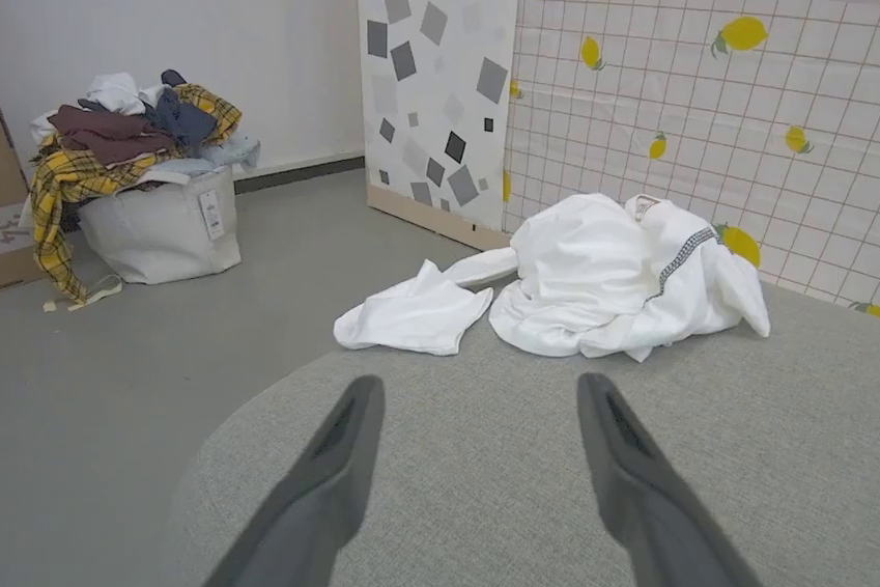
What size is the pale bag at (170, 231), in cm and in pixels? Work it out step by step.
Physical span ~ 35.2 cm
Edges: (92, 249), (235, 217)
Span in pixels = sqrt((235 - 92)**2 + (249 - 217)**2) = 147 px
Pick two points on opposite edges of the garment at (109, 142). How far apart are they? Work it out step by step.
Physical span ~ 10.8 cm
Edges: (106, 165), (115, 114)
Span in pixels = sqrt((115 - 106)**2 + (165 - 114)**2) = 52 px
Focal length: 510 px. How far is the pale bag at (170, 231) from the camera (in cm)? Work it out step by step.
Distance = focal length * physical span / span in pixels = 510 * 35.2 / 147 = 122.1 cm
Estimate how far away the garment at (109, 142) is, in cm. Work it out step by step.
Distance = focal length * physical span / span in pixels = 510 * 10.8 / 52 = 105.9 cm
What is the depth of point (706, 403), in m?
0.337
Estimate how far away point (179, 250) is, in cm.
126.4
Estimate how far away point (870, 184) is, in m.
0.811
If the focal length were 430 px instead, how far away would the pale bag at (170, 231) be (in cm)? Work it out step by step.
Distance = focal length * physical span / span in pixels = 430 * 35.2 / 147 = 103.0 cm
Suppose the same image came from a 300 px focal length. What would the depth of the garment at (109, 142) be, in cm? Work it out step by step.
Distance = focal length * physical span / span in pixels = 300 * 10.8 / 52 = 62.3 cm
